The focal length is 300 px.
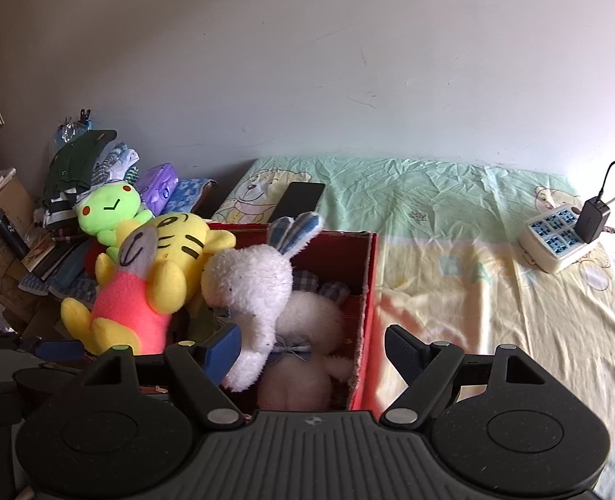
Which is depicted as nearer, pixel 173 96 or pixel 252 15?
pixel 252 15

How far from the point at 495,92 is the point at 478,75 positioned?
0.048 m

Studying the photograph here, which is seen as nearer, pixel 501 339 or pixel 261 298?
pixel 261 298

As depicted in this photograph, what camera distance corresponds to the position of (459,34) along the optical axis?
0.390 metres

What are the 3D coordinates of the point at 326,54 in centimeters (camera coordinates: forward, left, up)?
(49.7, -3.3, 37.2)

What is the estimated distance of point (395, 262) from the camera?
1.378 feet

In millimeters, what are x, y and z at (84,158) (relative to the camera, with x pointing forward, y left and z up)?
(558, 530, 217)

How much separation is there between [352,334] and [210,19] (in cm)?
64.2

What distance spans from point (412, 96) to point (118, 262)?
0.554 metres

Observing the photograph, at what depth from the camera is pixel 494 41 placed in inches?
14.67

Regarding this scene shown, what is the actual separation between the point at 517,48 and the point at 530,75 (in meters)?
0.059

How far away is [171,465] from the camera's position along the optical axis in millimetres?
40

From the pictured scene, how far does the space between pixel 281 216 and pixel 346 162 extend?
0.210 m

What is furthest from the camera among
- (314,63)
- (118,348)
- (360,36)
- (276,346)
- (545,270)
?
(314,63)

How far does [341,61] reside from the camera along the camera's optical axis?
1.640 feet

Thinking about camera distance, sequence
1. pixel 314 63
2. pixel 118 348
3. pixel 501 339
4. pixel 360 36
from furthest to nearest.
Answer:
pixel 314 63
pixel 360 36
pixel 501 339
pixel 118 348

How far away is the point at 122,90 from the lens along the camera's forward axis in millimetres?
640

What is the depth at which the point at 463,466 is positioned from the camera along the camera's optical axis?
0.125 feet

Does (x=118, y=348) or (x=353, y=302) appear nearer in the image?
(x=118, y=348)

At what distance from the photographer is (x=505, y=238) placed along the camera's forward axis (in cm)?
41.0

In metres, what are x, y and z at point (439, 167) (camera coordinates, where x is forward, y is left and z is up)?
(0.567, -0.267, 0.170)

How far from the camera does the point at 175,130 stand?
710 mm

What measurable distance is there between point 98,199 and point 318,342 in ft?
1.595
